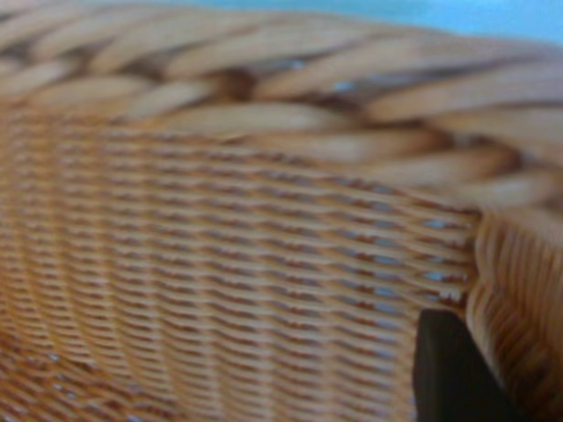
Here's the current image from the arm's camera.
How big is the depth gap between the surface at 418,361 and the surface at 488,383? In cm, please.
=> 3 centimetres behind.
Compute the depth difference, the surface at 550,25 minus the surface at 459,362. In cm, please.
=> Around 4 centimetres deeper.
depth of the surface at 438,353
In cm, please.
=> It's about 10 centimetres away.
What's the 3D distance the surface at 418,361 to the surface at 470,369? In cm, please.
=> approx 3 centimetres
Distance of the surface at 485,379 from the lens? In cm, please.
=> 9 centimetres or so.
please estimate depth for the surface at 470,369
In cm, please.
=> I'd say 10 centimetres.
